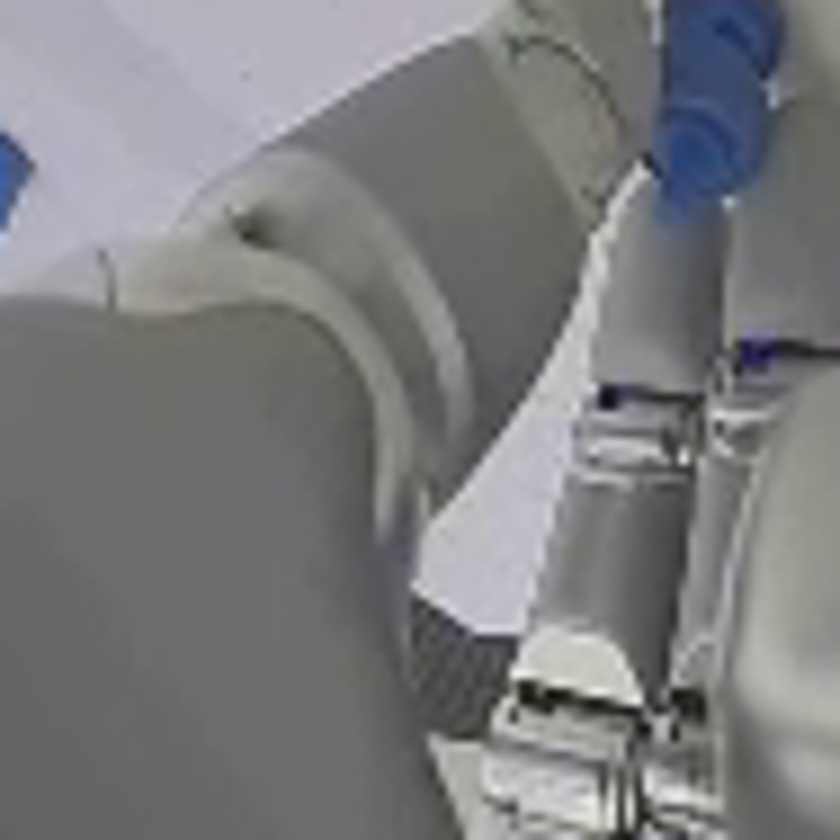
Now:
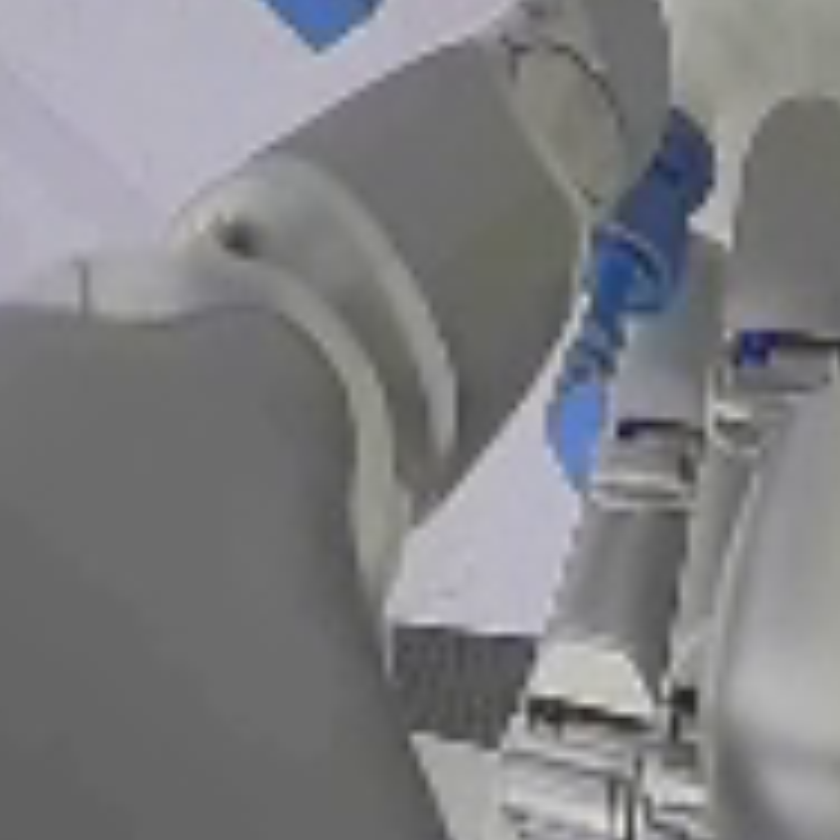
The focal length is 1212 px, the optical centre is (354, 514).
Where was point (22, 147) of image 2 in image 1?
[75, 73]
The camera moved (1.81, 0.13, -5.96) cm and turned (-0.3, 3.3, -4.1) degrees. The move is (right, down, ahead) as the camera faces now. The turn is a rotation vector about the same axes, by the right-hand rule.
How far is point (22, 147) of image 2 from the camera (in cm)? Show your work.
Same point in image 1: (75, 73)
Lens distortion: too large to triangulate
Depth by eye ~ 22.6 cm
